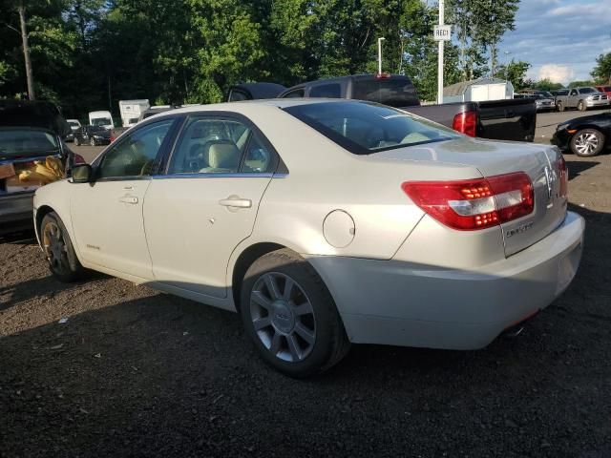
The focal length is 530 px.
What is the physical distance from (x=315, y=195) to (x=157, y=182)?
4.69ft

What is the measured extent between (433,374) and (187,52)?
175ft

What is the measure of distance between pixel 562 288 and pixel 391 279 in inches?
40.2

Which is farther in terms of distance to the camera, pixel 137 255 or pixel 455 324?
pixel 137 255

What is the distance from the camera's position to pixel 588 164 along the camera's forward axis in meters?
10.3

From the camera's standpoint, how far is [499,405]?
2645 millimetres

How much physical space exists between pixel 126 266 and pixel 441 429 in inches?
103

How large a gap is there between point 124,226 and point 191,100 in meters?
52.3

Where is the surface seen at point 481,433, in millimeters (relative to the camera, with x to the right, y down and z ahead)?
(811, 943, 2436)

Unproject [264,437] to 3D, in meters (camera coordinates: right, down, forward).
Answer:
(-0.19, 0.98, 2.50)

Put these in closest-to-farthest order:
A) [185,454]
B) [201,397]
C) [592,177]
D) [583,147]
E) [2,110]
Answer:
[185,454]
[201,397]
[2,110]
[592,177]
[583,147]

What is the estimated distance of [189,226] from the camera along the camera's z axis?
3359mm

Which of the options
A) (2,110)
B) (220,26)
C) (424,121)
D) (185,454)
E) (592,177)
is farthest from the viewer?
(220,26)

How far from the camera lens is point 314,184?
9.09 ft

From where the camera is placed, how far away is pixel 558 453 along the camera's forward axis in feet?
7.47

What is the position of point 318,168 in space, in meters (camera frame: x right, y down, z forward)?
(0.07, -0.32, 2.82)

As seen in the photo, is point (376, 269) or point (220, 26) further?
point (220, 26)

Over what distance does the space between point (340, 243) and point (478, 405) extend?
1076mm

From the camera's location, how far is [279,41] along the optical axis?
54.0 metres

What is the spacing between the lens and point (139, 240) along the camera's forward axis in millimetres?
3805

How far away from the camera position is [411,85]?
9227 mm

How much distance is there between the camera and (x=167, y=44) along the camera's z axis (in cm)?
5156

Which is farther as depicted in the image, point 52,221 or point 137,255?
point 52,221
